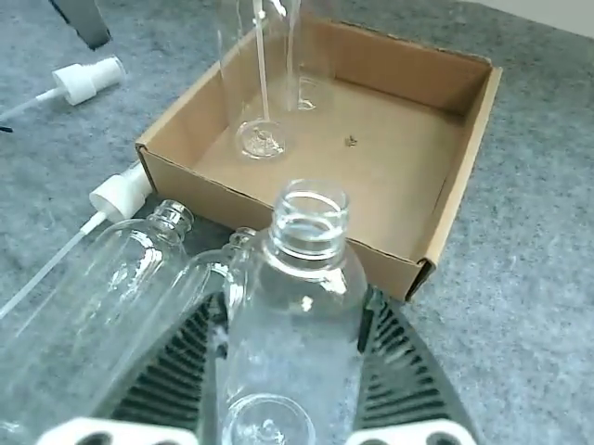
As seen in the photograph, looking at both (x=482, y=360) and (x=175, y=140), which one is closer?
(x=482, y=360)

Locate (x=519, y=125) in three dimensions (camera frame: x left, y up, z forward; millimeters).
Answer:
(-144, 66, 286)

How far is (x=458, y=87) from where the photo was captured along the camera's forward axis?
0.890ft

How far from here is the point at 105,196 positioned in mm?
215

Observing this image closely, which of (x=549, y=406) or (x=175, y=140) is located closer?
(x=549, y=406)

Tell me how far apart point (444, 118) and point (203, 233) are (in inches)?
6.95

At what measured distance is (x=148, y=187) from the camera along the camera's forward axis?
0.753 ft

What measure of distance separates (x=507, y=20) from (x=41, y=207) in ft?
1.262

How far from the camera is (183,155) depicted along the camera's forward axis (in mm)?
238

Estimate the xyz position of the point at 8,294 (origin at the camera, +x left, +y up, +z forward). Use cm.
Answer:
(14.4, -3.5, 20.2)

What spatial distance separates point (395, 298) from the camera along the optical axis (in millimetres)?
205

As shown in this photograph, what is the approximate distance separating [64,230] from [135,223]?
0.058m

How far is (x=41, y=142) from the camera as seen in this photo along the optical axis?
0.862 feet

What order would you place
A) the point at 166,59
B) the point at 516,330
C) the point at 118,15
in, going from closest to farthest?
the point at 516,330 → the point at 166,59 → the point at 118,15

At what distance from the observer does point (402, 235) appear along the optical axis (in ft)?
0.753

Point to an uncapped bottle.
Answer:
(297, 278)

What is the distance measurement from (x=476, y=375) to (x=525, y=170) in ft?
0.459

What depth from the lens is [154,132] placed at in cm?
21.0
